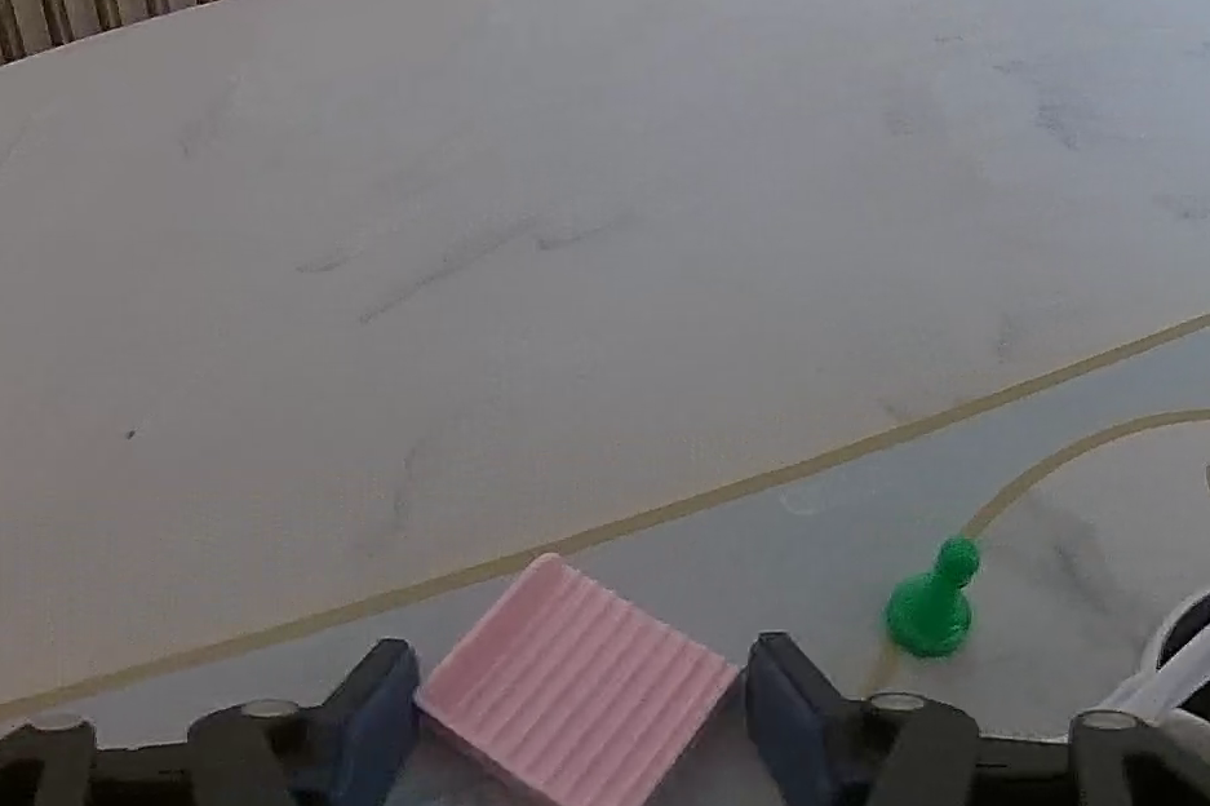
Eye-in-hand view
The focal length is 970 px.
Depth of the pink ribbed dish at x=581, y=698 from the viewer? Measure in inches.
Around 6.2 in
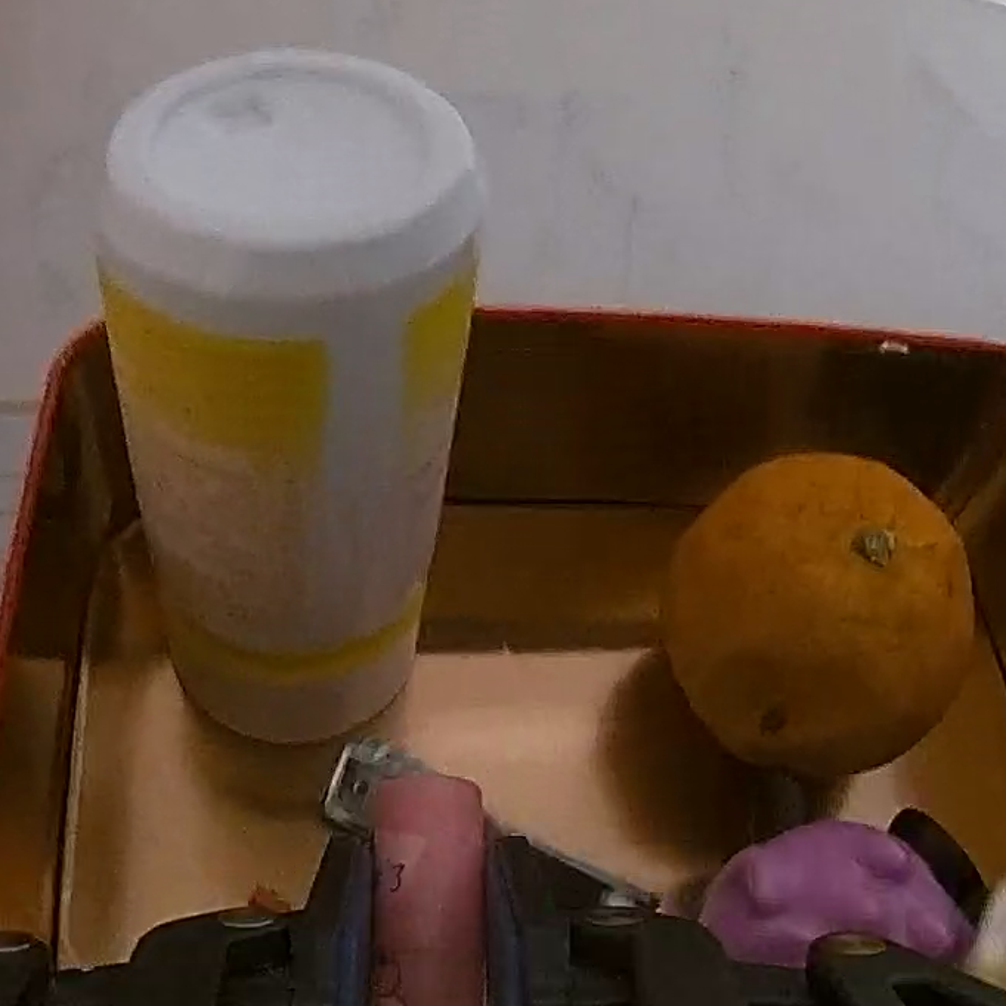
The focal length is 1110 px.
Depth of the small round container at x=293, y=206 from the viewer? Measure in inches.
Around 4.2 in
